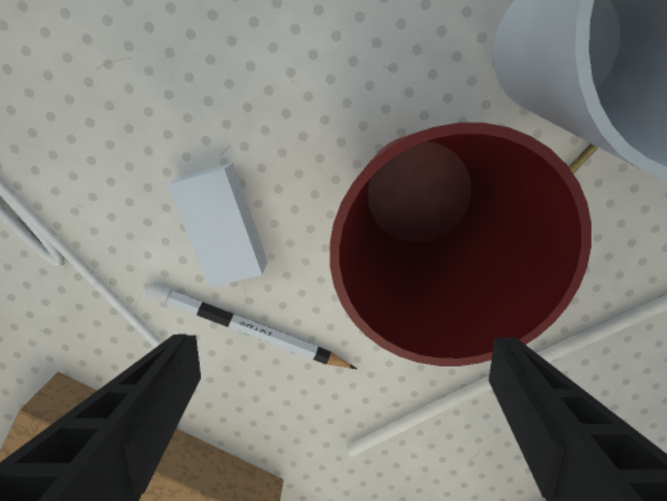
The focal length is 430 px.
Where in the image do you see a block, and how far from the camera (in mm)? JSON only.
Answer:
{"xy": [219, 224], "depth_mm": 198}

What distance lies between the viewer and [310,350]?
23.0 centimetres

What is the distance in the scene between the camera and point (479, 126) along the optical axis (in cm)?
11.5

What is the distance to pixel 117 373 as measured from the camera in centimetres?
24.9

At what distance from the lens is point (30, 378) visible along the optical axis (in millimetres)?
252

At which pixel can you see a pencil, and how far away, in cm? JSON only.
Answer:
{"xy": [243, 326], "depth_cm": 22.6}

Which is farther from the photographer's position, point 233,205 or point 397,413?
point 397,413

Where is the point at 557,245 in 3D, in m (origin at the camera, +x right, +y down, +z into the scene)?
(0.072, -0.002, 0.137)

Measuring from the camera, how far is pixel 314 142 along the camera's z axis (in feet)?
0.651

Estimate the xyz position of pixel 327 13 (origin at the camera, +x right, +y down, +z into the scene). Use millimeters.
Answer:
(-3, -100, 179)

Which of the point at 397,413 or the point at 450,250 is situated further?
the point at 397,413

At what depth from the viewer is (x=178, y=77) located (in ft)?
0.624

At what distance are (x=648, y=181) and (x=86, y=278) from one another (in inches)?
10.95

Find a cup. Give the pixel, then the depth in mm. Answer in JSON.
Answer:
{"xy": [460, 242], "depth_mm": 195}

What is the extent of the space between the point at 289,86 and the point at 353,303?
0.350 ft

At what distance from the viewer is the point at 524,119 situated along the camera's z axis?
0.191 meters

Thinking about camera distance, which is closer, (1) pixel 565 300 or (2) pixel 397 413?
(1) pixel 565 300

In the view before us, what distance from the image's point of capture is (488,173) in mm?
173

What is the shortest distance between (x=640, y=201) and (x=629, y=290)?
47mm
